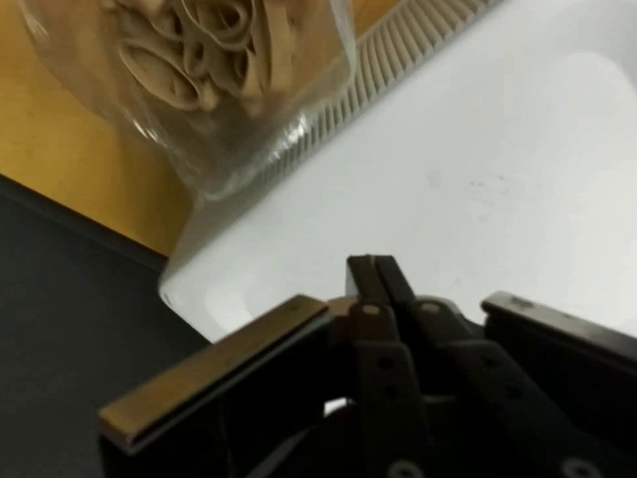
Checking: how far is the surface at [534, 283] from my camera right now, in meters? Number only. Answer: 0.334
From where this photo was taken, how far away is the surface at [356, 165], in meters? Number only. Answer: 0.299
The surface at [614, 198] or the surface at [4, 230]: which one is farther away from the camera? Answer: surface at [4, 230]
